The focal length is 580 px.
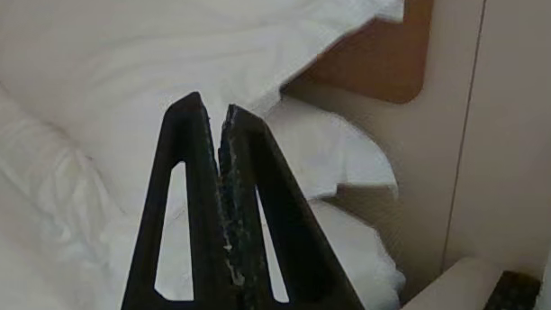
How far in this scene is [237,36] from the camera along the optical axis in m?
0.745

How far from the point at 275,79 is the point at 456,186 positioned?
33.2 centimetres

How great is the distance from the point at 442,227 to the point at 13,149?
67.5cm

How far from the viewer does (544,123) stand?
0.786 meters

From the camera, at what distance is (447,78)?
84.6 centimetres

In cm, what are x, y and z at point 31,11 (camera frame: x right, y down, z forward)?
(-40.7, -24.1, 91.8)

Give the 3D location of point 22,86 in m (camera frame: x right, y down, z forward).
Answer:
(-0.417, -0.114, 0.906)

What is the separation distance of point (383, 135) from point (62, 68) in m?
0.501

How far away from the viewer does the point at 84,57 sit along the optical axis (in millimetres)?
771

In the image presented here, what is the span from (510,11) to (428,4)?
0.329 ft

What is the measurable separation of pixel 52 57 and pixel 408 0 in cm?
51.0

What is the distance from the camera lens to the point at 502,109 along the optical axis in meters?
0.813

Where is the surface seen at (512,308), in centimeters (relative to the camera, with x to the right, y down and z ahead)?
(30.3, 20.1, 82.2)

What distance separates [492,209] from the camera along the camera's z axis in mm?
876

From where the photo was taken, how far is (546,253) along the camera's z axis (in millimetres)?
848

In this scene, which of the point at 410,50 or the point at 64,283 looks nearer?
the point at 64,283

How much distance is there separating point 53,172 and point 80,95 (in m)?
0.119

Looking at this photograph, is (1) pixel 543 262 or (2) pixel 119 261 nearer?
(2) pixel 119 261

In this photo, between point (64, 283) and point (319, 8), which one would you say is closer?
point (64, 283)

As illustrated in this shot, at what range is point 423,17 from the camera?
82.1 cm

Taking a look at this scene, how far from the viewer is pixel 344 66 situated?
3.044 feet
